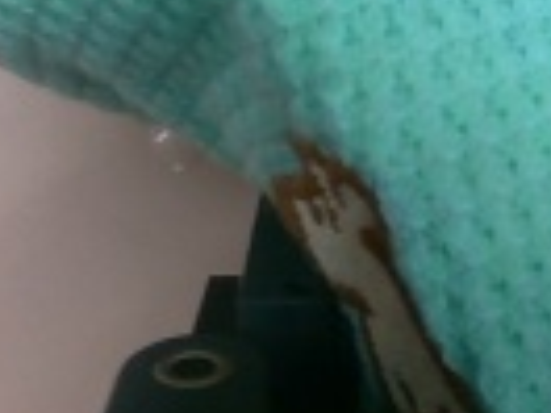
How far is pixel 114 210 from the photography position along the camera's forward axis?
4.70 inches

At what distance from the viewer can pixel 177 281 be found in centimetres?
12.0

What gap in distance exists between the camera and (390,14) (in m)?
0.07

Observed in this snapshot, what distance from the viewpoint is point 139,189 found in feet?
0.39

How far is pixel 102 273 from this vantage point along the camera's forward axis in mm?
120

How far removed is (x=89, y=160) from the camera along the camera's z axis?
119 mm

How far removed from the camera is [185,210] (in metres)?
0.12

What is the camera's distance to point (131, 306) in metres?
0.12

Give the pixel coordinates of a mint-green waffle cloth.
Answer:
(423,10)
